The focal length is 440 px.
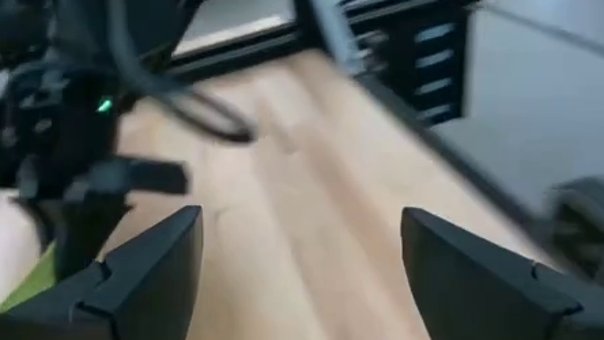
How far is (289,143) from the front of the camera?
1.463 ft

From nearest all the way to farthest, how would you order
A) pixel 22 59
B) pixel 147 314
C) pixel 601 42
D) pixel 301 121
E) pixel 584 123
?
pixel 147 314 → pixel 22 59 → pixel 301 121 → pixel 584 123 → pixel 601 42

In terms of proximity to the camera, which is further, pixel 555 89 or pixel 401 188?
pixel 555 89

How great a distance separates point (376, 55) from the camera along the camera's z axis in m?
0.622

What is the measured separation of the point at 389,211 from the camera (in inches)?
13.75

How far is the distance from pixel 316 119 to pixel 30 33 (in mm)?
288

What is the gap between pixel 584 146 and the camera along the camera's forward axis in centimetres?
142.7

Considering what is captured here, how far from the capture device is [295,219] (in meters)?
0.354

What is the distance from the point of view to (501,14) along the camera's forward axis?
239.8cm

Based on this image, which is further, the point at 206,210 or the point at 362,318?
the point at 206,210

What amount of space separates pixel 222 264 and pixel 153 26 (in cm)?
17.4

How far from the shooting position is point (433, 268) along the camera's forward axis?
0.303 ft

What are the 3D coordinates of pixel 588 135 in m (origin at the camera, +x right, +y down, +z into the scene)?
(0.902, -0.112, 1.467)

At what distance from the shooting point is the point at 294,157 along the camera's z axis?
42.4 centimetres

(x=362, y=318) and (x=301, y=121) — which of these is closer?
(x=362, y=318)

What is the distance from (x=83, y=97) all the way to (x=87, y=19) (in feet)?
0.180

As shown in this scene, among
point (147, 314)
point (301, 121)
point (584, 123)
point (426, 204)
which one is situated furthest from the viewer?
point (584, 123)

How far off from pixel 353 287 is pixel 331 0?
1.276ft

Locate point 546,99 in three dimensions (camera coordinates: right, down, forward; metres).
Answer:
(0.885, -0.258, 1.671)

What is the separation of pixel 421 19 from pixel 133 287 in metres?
0.632

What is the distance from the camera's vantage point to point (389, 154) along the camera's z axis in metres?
0.409

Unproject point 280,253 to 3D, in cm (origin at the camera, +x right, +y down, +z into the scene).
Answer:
(-1.6, 6.1, 32.7)
